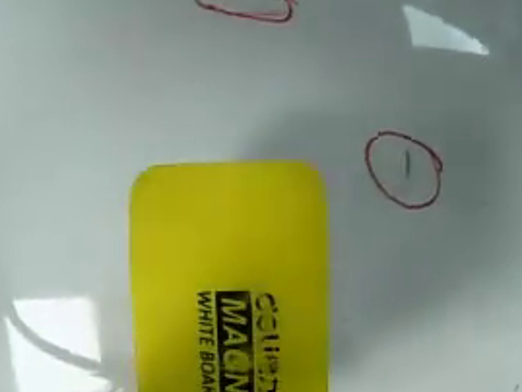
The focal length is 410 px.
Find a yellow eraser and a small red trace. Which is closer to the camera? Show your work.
Yellow eraser: at (231, 233), depth ≈ 9.0 cm
Small red trace: at (239, 0), depth ≈ 17.7 cm
Compare the depths: 9.0 < 17.7
Closer: yellow eraser
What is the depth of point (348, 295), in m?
0.182
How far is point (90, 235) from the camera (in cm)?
18.0
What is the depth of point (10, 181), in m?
0.179
